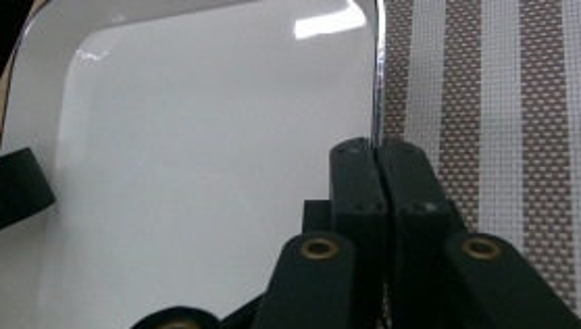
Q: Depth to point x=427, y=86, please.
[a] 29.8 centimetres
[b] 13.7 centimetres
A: b
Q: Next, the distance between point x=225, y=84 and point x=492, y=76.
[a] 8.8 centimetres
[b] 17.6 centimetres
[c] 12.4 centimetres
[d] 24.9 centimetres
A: a
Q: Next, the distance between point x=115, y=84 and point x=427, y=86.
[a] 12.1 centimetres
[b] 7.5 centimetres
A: a
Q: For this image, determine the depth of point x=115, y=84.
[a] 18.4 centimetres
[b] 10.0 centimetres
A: a
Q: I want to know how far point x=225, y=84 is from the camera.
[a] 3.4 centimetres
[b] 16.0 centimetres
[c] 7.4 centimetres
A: b
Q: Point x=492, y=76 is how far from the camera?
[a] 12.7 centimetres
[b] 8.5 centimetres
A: a
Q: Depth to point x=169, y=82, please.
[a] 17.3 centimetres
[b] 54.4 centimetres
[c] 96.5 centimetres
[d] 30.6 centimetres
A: a
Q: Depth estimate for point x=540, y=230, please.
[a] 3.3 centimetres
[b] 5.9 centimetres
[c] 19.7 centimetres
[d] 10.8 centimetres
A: d
